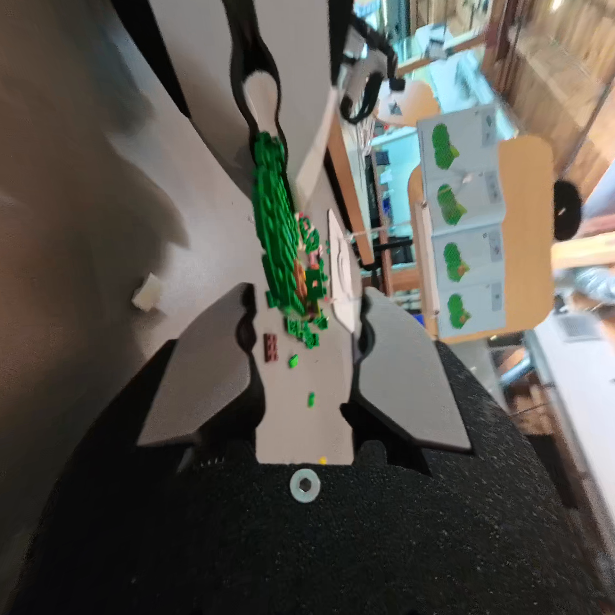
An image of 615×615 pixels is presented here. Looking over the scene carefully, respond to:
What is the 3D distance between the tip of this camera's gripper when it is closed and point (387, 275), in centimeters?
200.2

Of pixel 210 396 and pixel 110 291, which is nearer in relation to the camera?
pixel 210 396

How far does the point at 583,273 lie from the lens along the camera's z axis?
105.34 inches

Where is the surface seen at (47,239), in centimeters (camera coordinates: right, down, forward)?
(-8.8, -2.3, 8.8)

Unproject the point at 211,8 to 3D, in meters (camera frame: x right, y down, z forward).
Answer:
(-0.035, -0.108, 0.093)

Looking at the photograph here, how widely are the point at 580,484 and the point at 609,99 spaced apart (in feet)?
14.23

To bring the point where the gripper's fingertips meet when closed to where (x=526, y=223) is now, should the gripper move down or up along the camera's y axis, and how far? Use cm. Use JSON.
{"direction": "up", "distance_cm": 13.7}

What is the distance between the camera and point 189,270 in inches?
5.76

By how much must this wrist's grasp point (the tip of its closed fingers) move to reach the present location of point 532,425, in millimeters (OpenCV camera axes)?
(2944, 1552, 3228)

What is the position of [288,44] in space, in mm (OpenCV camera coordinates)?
(-7, -100, 98)

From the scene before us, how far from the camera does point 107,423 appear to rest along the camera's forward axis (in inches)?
2.50

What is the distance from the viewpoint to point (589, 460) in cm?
269.2

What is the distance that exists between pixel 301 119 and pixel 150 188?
0.08 meters

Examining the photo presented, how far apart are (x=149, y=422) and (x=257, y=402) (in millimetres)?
27

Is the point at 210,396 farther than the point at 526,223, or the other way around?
the point at 526,223

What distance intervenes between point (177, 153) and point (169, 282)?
0.254 ft

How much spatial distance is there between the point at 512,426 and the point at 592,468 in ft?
13.81

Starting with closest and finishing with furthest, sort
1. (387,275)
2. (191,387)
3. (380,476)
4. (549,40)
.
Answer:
(380,476)
(191,387)
(387,275)
(549,40)

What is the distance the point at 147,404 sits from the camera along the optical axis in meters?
0.07

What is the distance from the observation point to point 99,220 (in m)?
0.10

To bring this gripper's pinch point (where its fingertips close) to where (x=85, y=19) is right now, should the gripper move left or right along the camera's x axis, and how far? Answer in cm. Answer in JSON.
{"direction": "left", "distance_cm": 9.4}

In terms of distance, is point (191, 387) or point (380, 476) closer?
point (380, 476)

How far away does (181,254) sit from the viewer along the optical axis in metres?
0.14

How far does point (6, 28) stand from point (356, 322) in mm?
615

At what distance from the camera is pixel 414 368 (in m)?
0.08

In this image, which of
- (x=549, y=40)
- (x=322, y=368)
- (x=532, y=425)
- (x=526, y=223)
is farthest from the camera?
(x=549, y=40)

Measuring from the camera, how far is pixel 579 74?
3.36m
